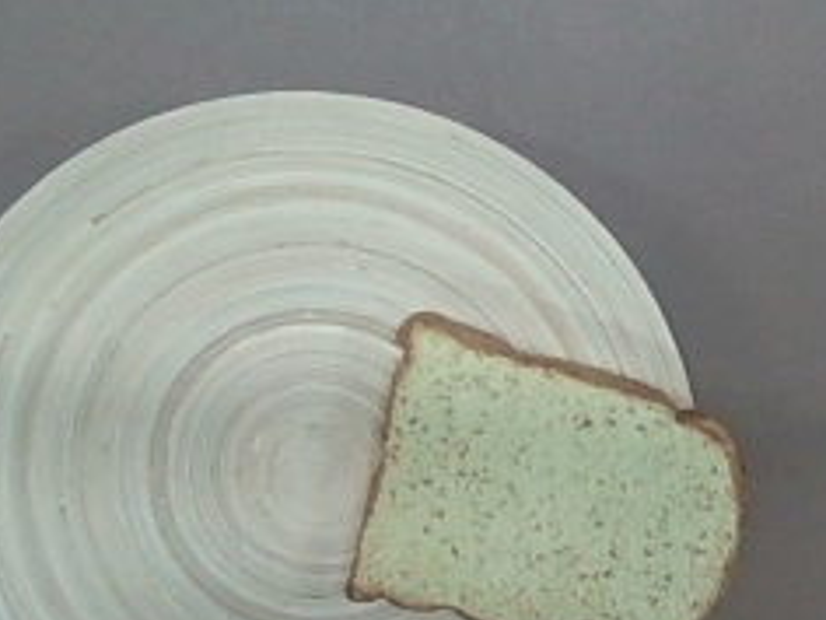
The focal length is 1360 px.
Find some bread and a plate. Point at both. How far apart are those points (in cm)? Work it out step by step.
Bread: at (558, 499), depth: about 51.5 cm
Plate: at (148, 593), depth: about 54.1 cm
Gap in the image plane: about 16.8 cm
Depth gap = 54.1 - 51.5 = 2.6 cm
Straight-line distance = sqrt(gap in the image plane^2 + depth gap^2) = sqrt(16.8^2 + 2.6^2) = 17.0 cm
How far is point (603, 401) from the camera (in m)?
0.51
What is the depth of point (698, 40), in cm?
53.2
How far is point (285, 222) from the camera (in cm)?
51.2
